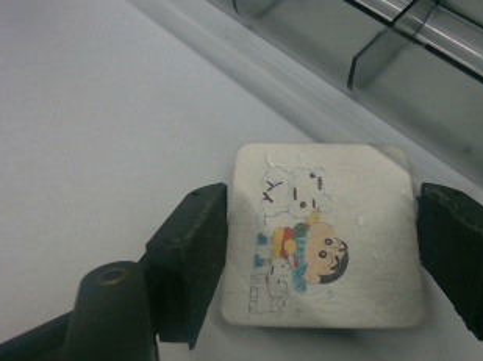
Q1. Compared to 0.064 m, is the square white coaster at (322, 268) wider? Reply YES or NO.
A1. NO

